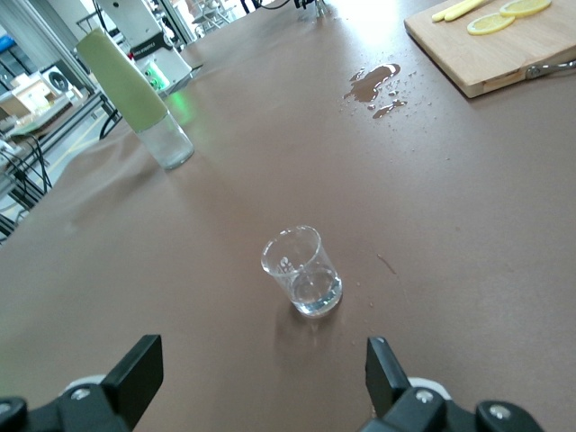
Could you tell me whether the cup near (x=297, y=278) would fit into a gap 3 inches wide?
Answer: yes
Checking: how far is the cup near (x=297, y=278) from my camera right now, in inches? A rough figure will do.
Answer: 10
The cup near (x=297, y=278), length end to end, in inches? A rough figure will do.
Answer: 3
